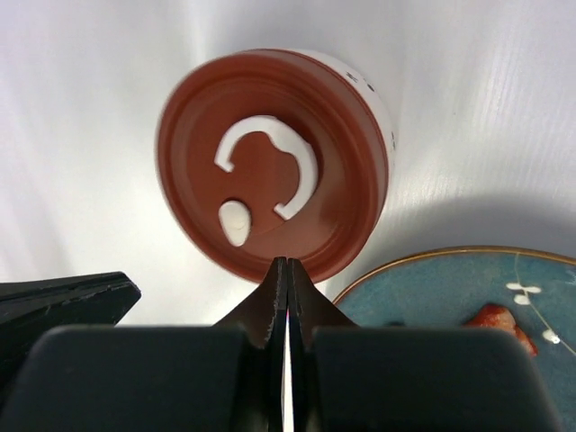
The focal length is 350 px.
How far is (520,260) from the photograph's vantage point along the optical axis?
16.6 centimetres

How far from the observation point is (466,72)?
0.538 feet

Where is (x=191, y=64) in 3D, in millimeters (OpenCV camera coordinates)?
(-62, -96, 216)

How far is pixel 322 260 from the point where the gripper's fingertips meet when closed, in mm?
24

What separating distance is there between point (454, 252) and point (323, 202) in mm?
75

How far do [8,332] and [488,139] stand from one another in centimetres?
21.5

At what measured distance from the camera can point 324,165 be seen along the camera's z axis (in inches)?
5.65

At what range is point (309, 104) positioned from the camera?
0.444ft

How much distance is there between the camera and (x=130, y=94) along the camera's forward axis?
24.4 cm

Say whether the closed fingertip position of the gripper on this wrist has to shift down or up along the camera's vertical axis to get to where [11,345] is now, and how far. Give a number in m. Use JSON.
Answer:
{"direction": "down", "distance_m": 0.024}

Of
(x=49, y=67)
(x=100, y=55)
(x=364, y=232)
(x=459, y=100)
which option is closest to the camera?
(x=364, y=232)

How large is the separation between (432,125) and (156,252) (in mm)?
244

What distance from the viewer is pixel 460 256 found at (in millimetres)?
176

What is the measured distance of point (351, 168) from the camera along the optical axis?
0.139 m

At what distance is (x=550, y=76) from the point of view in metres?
0.153

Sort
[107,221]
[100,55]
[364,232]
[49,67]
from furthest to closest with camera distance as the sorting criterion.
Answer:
[107,221], [49,67], [100,55], [364,232]

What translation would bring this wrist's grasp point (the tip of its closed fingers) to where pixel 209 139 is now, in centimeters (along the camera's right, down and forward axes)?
(-3.5, -5.5, 1.0)

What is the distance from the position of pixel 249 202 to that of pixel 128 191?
16.8 cm

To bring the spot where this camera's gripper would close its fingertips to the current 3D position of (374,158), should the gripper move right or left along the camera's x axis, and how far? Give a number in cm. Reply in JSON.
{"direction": "right", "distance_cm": 3.5}

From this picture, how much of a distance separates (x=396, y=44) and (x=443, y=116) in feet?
0.139

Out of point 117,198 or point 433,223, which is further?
point 117,198

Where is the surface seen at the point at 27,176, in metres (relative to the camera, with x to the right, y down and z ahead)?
(-0.253, -0.041, 0.334)

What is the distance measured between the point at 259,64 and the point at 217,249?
0.098 metres

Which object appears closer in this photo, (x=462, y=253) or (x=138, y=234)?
(x=462, y=253)

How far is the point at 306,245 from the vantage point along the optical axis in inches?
6.50

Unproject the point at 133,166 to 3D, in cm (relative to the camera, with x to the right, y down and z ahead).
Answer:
(-12.3, -4.2, 27.3)

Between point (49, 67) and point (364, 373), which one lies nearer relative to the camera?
point (364, 373)
